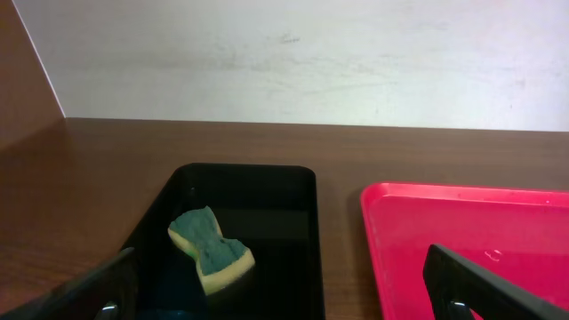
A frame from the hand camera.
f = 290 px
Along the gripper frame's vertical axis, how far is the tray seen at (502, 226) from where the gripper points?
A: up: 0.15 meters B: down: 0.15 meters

B

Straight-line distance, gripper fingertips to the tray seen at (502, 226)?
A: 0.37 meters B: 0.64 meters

A

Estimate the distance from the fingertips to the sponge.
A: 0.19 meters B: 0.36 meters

A

